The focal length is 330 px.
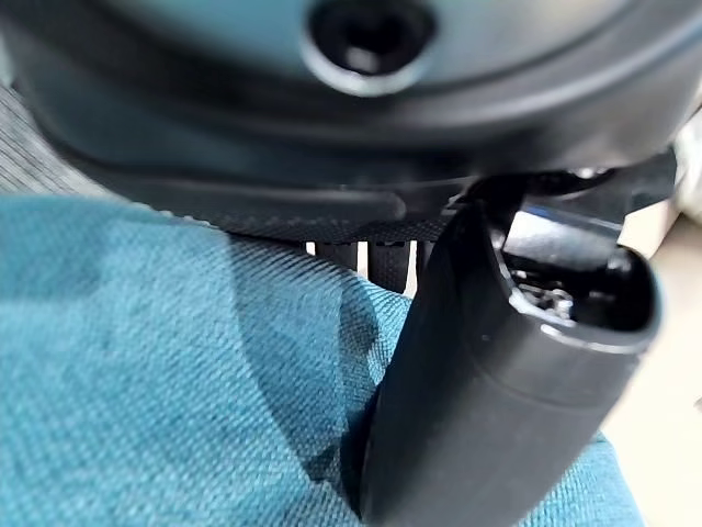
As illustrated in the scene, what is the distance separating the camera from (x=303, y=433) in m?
0.071

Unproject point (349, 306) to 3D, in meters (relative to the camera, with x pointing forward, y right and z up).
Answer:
(0.090, -0.005, -0.008)

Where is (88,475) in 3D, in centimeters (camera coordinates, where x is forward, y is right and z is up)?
(5.6, -4.7, -3.4)

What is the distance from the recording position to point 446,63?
4.5 cm

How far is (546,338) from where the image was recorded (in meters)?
0.051

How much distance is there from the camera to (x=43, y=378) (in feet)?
0.198

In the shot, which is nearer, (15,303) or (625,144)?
(625,144)

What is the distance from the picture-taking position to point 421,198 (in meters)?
0.061

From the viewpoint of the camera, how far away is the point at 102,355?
66 millimetres

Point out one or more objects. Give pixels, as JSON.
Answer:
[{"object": "blue fabric", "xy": [166, 385]}]

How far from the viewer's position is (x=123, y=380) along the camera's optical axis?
65 mm

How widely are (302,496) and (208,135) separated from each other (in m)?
0.069

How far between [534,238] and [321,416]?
56 millimetres

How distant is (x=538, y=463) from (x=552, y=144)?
56 mm

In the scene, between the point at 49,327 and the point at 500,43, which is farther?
the point at 49,327

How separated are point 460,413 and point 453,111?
50mm

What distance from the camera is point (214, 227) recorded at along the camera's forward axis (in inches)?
2.98
